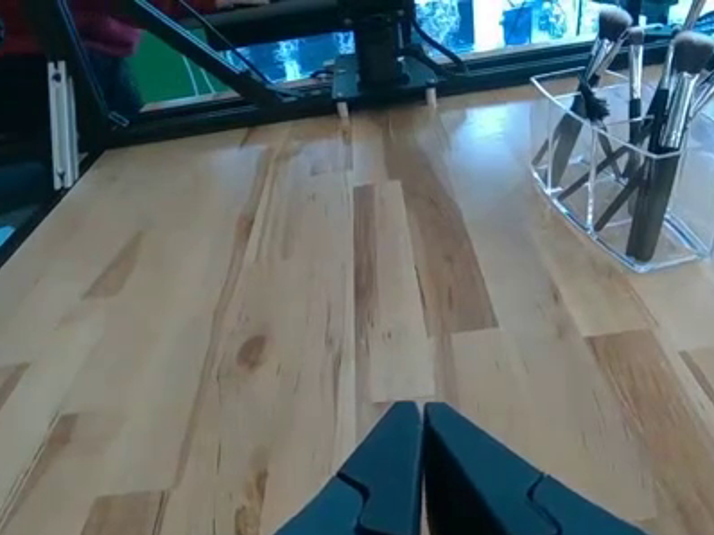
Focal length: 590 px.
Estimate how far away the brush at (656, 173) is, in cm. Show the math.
Real span ~ 13.5 cm
Edge pixels: (632, 257), (697, 33)
Apparent span = sqrt((697 - 632)**2 + (257 - 33)**2) = 233 px
Distance = focal length * real span / apparent span = 590 * 13.5 / 233 = 34.2 cm
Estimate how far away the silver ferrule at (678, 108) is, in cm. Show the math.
Real span ~ 4.4 cm
Edge pixels: (669, 147), (687, 74)
Apparent span = sqrt((687 - 669)**2 + (147 - 74)**2) = 75 px
Distance = focal length * real span / apparent span = 590 * 4.4 / 75 = 34.6 cm
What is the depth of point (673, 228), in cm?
39.9
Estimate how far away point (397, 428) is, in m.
0.092
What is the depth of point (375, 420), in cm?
29.8
